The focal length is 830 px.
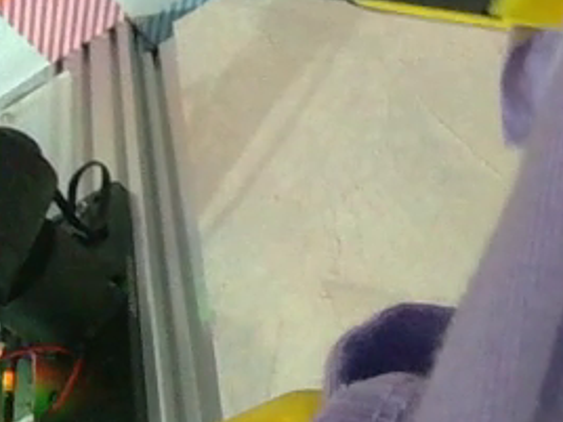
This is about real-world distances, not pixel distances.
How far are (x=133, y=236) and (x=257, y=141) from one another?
10.1 cm

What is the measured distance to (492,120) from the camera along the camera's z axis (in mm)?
438

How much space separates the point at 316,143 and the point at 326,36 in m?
0.10

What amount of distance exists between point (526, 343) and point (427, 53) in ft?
1.46

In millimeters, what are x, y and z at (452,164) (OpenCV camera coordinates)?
(91, -25, 435)

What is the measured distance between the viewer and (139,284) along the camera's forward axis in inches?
20.15

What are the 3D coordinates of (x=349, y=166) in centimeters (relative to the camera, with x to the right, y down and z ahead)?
(4.0, -2.6, 47.5)

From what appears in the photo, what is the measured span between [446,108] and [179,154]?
198 millimetres

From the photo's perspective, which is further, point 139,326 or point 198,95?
point 198,95

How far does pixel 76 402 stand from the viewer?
47.1 cm

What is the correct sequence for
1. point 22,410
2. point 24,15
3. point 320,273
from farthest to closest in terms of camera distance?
point 24,15
point 22,410
point 320,273

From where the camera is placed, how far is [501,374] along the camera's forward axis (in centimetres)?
6.6

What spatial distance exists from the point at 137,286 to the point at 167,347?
0.06 m

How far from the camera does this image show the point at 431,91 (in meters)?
0.48

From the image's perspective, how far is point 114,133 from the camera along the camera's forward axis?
627mm

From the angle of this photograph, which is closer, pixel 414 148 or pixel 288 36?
pixel 414 148

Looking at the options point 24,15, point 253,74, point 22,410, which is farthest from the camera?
point 24,15

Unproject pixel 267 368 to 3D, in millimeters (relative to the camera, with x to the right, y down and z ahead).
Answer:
(-6, 78, 425)

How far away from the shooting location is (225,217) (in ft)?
1.66

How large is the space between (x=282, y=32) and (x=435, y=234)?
0.24m

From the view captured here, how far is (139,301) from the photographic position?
1.650ft

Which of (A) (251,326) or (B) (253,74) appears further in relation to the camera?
(B) (253,74)

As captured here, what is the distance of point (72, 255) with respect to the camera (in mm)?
472
